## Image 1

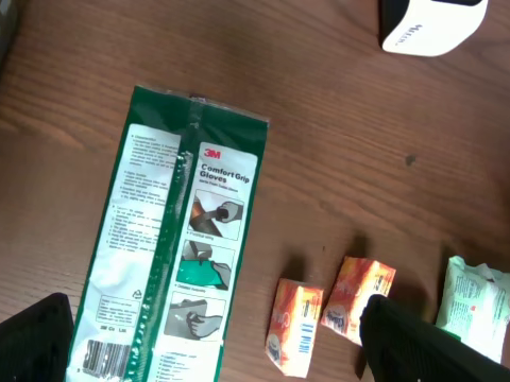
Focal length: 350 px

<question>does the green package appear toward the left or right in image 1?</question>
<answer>Left.</answer>
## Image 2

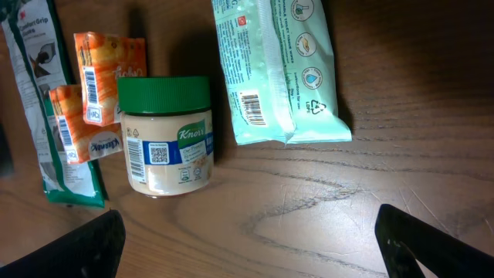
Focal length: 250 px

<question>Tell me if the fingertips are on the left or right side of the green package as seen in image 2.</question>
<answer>Right.</answer>
